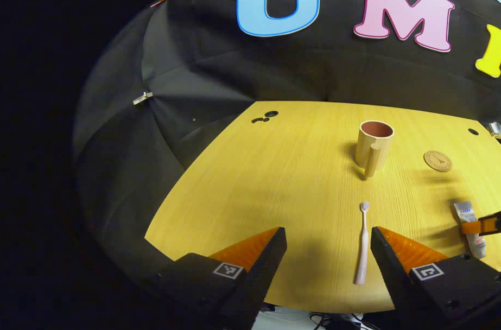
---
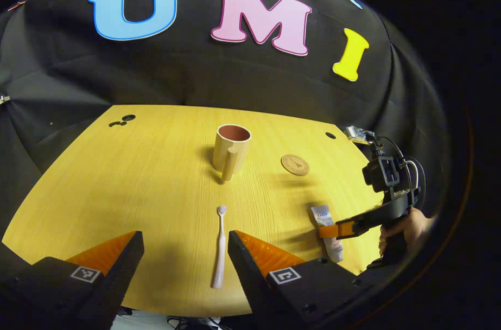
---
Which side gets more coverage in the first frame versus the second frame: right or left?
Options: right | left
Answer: left
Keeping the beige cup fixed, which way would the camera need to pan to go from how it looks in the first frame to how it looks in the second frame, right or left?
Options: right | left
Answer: right
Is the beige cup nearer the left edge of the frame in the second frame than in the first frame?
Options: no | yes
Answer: yes
